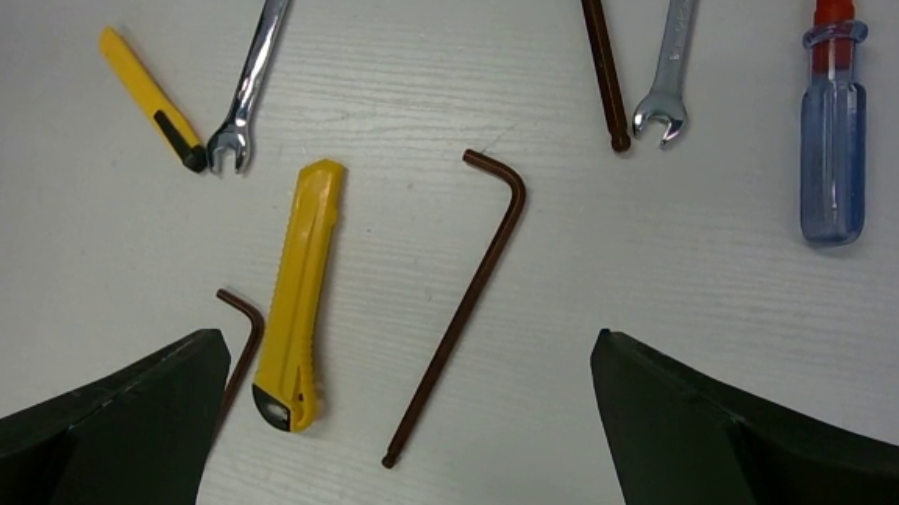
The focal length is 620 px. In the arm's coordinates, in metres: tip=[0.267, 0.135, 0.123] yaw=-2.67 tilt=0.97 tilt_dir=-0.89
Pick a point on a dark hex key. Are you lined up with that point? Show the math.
Dark hex key: at (465, 306)
Spot straight below the gripper: (493, 329)
Gap right in the picture ≈ -0.011 m
Gap up in the picture ≈ 0.010 m
Picture right, in the arm's axes = (cos(yaw), sin(yaw)) = (cos(-2.67), sin(-2.67)) = (-0.891, -0.454)
Picture up, in the arm's axes = (-sin(yaw), cos(yaw)) = (0.454, -0.891)
Move = gap right × picture right + gap up × picture up = -0.011 × (-0.891, -0.454) + 0.010 × (0.454, -0.891) = (0.014, -0.004) m
Target = tip + move = (0.267, 0.135) + (0.014, -0.004) = (0.281, 0.131) m
Length of the move = √(0.014² + (-0.004)²) = 0.015 m
Lined up (within 0.02 m)? 0.015 < 0.02, so yes
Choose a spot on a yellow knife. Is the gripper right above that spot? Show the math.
Yellow knife: at (302, 295)
Spot straight below the gripper: (493, 329)
Gap right in the picture ≈ -0.086 m
Gap up in the picture ≈ 0.015 m
Picture right, in the arm's axes = (cos(yaw), sin(yaw)) = (cos(-2.67), sin(-2.67)) = (-0.891, -0.454)
Picture up, in the arm's axes = (-sin(yaw), cos(yaw)) = (0.454, -0.891)
Move = gap right × picture right + gap up × picture up = -0.086 × (-0.891, -0.454) + 0.015 × (0.454, -0.891) = (0.083, 0.026) m
Target = tip + move = (0.267, 0.135) + (0.083, 0.026) = (0.350, 0.161) m
Length of the move = √(0.083² + 0.026²) = 0.087 m
Lined up (within 0.02 m)? 0.087 ≥ 0.02, so no
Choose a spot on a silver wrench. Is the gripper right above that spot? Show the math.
Silver wrench: at (270, 35)
Spot straight below the gripper: (493, 329)
Gap right in the picture ≈ -0.108 m
Gap up in the picture ≈ 0.146 m
Picture right, in the arm's axes = (cos(yaw), sin(yaw)) = (cos(-2.67), sin(-2.67)) = (-0.891, -0.454)
Picture up, in the arm's axes = (-sin(yaw), cos(yaw)) = (0.454, -0.891)
Move = gap right × picture right + gap up × picture up = -0.108 × (-0.891, -0.454) + 0.146 × (0.454, -0.891) = (0.163, -0.081) m
Target = tip + move = (0.267, 0.135) + (0.163, -0.081) = (0.430, 0.054) m
Length of the move = √(0.163² + (-0.081)²) = 0.182 m
Lined up (within 0.02 m)? 0.182 ≥ 0.02, so no
